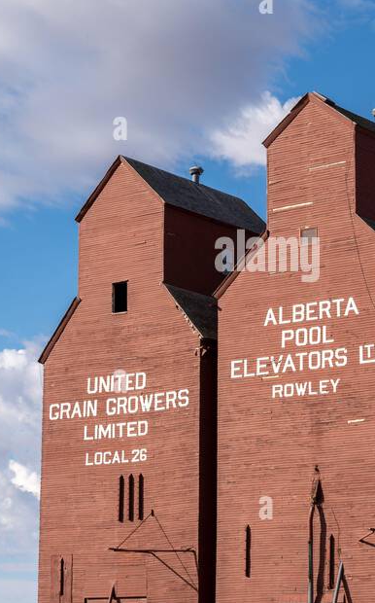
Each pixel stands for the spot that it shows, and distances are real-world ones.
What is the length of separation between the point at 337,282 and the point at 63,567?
14320mm

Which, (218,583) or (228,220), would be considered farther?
(228,220)

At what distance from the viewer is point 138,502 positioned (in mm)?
45388

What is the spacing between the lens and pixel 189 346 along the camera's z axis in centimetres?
4488

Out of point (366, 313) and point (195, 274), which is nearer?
point (366, 313)

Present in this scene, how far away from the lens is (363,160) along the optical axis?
4204 centimetres

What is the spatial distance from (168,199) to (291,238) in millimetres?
6719

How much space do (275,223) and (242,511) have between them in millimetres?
9051

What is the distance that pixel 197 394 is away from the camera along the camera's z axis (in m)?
44.2

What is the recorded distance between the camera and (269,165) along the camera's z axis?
144ft

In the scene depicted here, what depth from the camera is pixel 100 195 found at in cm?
4939

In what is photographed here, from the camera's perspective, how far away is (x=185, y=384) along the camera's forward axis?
44.7 meters

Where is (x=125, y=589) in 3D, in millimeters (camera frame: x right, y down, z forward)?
(-2005, 9396, 45004)

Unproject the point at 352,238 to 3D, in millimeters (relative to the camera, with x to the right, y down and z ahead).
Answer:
(4951, -1885, 41126)

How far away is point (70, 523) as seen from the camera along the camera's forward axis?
47280 mm

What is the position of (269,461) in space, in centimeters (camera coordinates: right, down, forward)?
(250, 487, 4177)

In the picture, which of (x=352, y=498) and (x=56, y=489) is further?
(x=56, y=489)

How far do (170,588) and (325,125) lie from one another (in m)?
15.4

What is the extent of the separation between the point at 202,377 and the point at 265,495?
4731 millimetres

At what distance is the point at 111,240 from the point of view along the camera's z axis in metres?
48.7

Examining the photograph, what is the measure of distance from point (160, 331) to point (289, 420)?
6554 millimetres
